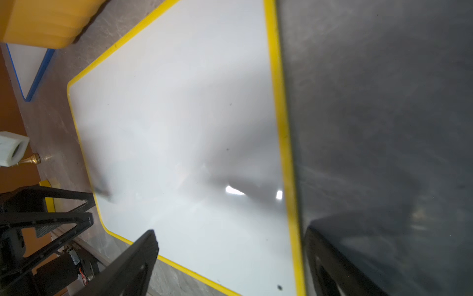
how much sideways and how much vertical for the gripper to target the yellow storage box located at (46,24)
Answer in centimeters.
Answer:
17.5 left, then 11.3 up
Alignment to the yellow-rimmed whiteboard located at (178,104), two components please: lateral and vertical. Answer in centimeters.
Answer:
4.3 left, then 5.6 up
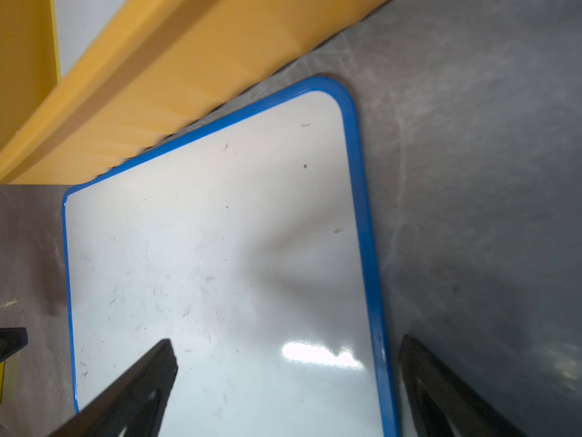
how much sideways and how much vertical for the gripper to target the whiteboard located at (219,239)
Answer in centimeters.
Answer:
4.2 left, then 1.2 up
Alignment to the yellow storage box located at (175,55), two components please: lateral and vertical. Answer in centimeters.
Answer:
3.8 left, then 9.5 up
